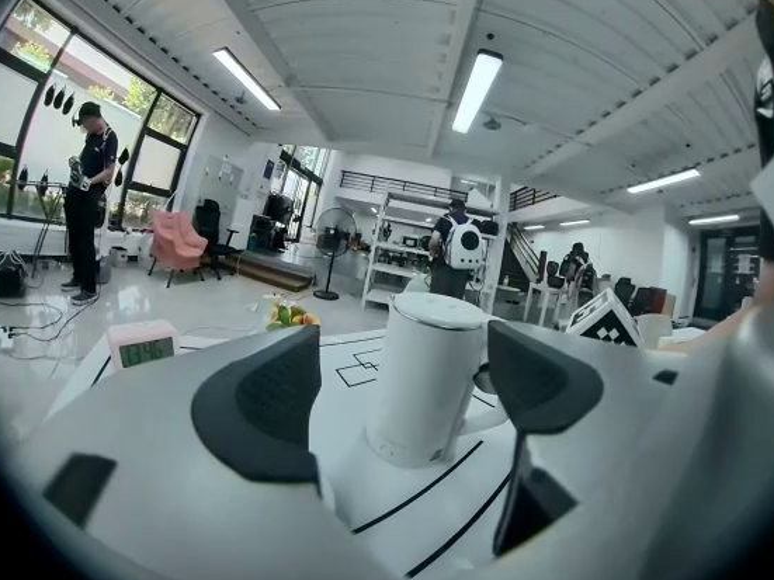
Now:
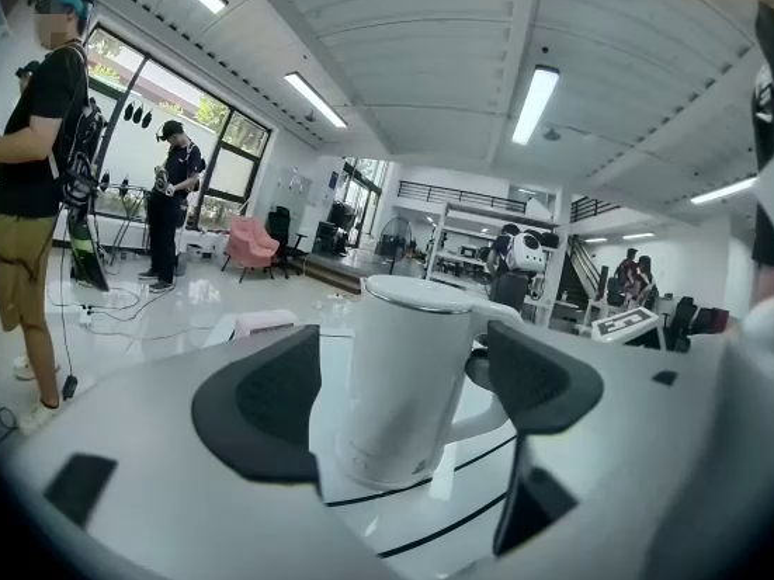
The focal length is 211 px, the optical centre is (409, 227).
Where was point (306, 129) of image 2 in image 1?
[239, 114]
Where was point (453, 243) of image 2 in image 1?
[395, 234]
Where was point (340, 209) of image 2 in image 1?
[277, 201]
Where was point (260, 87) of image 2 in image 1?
[190, 66]
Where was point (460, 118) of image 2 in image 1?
[400, 104]
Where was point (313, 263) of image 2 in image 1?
[249, 261]
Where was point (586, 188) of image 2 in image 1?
[525, 178]
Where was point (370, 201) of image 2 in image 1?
[310, 192]
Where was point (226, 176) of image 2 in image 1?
[151, 167]
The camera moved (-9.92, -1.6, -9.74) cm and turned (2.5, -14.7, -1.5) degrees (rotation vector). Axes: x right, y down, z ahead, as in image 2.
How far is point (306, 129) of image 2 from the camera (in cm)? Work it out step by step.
Match in image 1: (239, 114)
Lens distortion: too large to triangulate
Estimated depth ≈ 401.7 cm
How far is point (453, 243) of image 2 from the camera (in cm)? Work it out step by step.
Match in image 1: (395, 234)
Lens distortion: small
With the camera's turn undone = (395, 234) rotated by (-2.5, 14.7, 1.5) degrees = (449, 244)
Shift in x = 449 - 453 = -4 px, too small to triangulate
Estimated depth ≈ 360.6 cm
